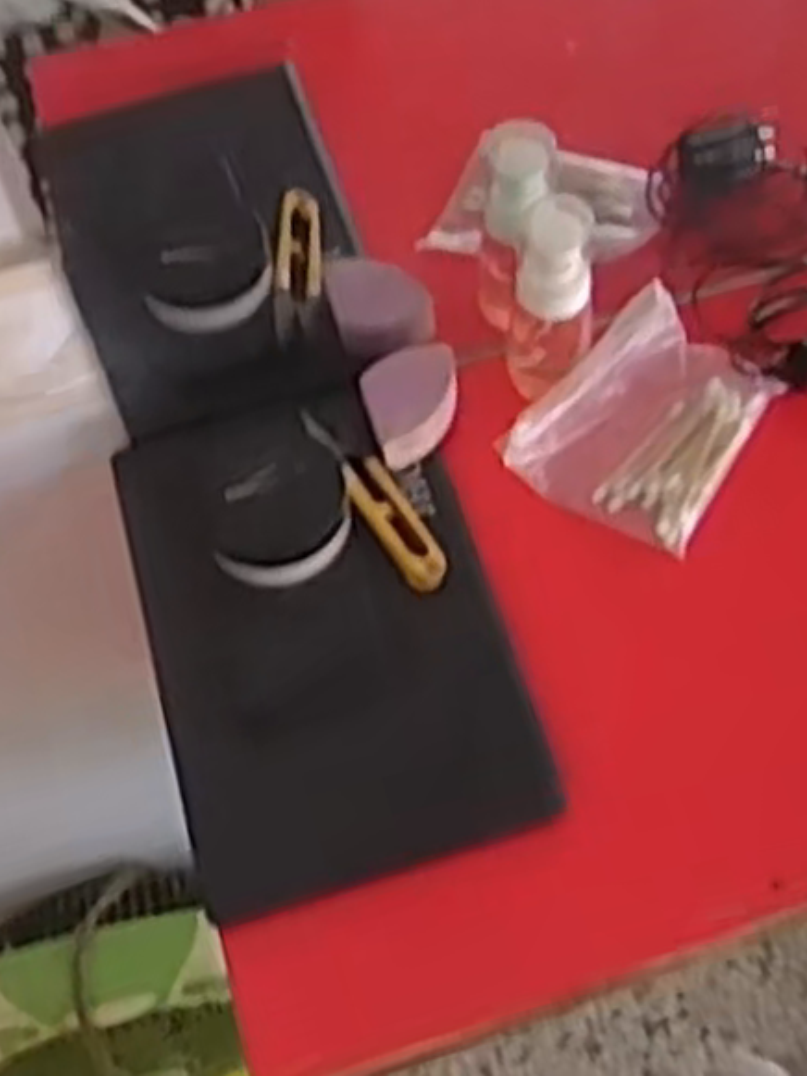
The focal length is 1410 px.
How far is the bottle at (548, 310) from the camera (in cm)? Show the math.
Opposite edges: (547, 195), (547, 392)
Physical size ~ 9.1 cm
Size in pixels = 392 - 195 = 197 px
Distance = focal length * physical size / size in pixels = 1410 * 9.1 / 197 = 65.1 cm
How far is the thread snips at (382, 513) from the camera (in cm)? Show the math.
Opposite edges: (304, 410), (436, 592)
Physical size ~ 10.3 cm
Size in pixels = sqrt((436 - 304)**2 + (592 - 410)**2) = 225 px
Distance = focal length * physical size / size in pixels = 1410 * 10.3 / 225 = 64.5 cm
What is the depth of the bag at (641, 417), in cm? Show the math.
Opposite edges: (721, 348), (576, 514)
Physical size ~ 10.4 cm
Size in pixels = sqrt((721 - 576)**2 + (514 - 348)**2) = 220 px
Distance = focal length * physical size / size in pixels = 1410 * 10.4 / 220 = 66.7 cm
